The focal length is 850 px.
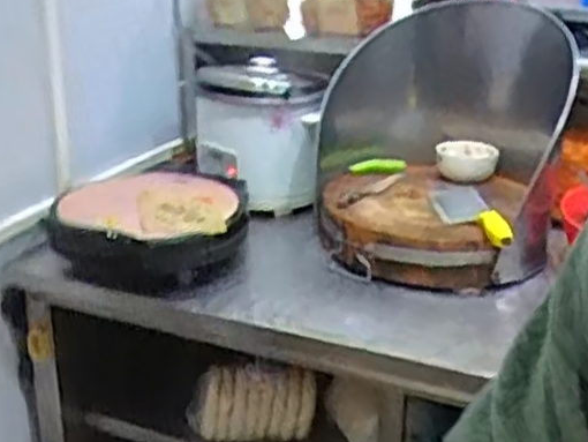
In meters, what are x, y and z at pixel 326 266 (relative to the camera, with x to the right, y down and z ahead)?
(0.053, 0.073, 1.378)

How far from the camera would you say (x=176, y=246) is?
1237 millimetres

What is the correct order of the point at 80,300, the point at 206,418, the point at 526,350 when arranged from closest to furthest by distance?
the point at 526,350
the point at 80,300
the point at 206,418

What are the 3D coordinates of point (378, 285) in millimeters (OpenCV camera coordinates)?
(130, 99, 1309)

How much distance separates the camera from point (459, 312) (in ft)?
3.943

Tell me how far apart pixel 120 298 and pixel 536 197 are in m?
0.645

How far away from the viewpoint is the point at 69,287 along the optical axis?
1.296m

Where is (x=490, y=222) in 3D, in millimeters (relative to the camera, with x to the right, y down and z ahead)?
(295, 2, 1280)

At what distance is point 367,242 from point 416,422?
0.275 metres

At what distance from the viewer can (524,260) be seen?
4.240ft

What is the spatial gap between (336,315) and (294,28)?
747 millimetres

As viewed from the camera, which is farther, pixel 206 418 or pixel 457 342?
pixel 206 418

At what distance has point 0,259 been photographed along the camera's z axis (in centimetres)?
131.9

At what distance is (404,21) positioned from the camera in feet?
5.279

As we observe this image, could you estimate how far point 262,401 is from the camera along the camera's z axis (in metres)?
1.404

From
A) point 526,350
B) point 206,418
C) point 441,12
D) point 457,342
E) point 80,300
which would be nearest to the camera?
point 526,350

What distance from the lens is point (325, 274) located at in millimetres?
1365

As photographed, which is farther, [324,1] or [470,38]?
[324,1]

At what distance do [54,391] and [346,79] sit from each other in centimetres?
76.6

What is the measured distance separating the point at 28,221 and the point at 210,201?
0.289 meters

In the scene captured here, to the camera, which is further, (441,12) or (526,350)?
(441,12)

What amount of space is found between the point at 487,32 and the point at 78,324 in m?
0.851

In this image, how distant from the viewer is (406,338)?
3.798 feet
